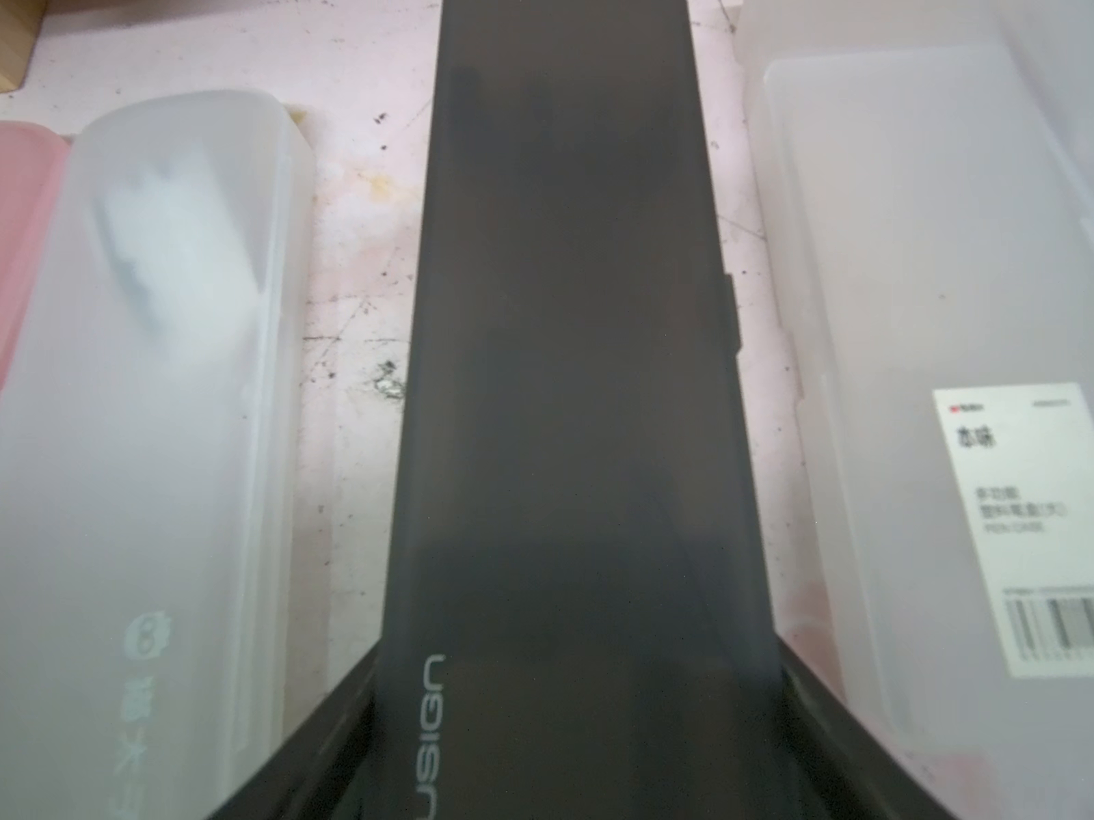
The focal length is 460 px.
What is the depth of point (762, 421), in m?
0.132
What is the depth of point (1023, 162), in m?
0.128
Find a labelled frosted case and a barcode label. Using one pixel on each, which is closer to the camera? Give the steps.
Labelled frosted case: pixel (163, 283), depth ~ 13.9 cm
Barcode label: pixel (1066, 627), depth ~ 10.3 cm
Depths: 10.3 < 13.9
Closer to the camera: barcode label
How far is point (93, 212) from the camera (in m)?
0.146
